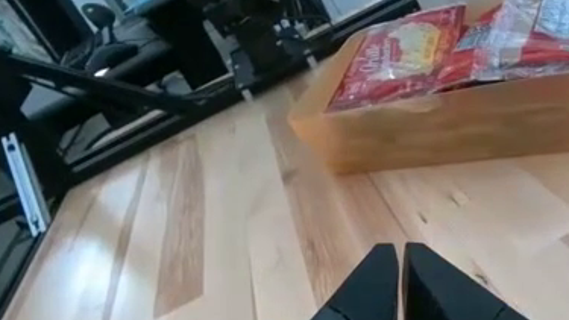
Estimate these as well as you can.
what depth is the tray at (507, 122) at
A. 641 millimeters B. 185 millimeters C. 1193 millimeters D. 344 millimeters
D
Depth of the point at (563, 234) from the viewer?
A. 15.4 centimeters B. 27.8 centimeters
B
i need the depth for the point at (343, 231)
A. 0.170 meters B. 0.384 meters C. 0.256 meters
B
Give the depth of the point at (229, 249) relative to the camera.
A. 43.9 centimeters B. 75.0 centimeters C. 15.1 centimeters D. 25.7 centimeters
A
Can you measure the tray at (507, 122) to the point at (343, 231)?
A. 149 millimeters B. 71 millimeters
A
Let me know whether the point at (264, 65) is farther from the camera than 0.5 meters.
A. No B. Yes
B
